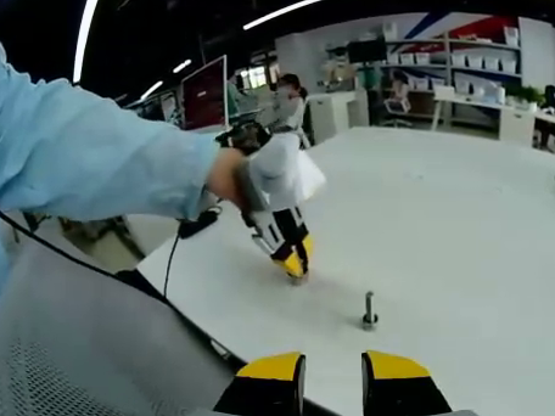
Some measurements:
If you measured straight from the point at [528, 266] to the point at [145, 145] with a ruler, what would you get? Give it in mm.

561

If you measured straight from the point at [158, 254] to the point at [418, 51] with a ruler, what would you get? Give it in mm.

6025

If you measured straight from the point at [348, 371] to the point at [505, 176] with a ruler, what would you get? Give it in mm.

696

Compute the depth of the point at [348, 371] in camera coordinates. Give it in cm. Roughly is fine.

23

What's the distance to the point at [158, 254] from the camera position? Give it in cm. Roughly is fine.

59

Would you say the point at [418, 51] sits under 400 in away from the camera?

yes

